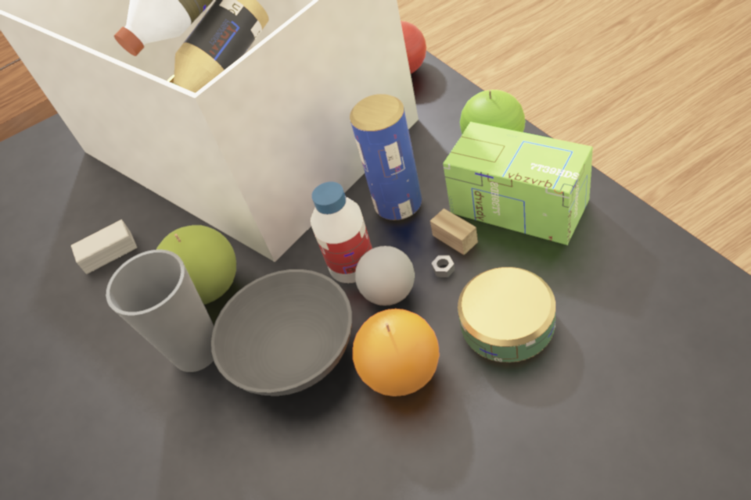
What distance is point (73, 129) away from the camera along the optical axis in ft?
2.875

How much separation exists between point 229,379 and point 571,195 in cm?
34.9

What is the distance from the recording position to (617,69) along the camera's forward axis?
2.185 m

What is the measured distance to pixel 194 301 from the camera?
1.961ft

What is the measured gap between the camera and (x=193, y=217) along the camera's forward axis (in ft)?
2.596

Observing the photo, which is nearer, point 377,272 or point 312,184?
point 377,272

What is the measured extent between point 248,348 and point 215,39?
353 millimetres

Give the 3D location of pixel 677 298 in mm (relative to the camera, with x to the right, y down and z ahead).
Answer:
(270, 44, 600)

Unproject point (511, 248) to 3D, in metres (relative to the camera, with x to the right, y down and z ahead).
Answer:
(0.136, -0.001, 0.671)

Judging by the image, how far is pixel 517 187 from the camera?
634 millimetres

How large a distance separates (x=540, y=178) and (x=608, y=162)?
4.661ft

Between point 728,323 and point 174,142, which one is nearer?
point 728,323

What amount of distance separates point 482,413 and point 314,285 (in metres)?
0.201

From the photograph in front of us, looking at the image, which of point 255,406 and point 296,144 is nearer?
point 255,406

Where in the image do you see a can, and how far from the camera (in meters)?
(507,314), 0.582 meters

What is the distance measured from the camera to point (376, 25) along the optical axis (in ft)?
2.288

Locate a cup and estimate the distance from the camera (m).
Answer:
(170, 319), 0.576 m

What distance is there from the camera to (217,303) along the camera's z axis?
0.699m

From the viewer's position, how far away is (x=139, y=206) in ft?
2.699
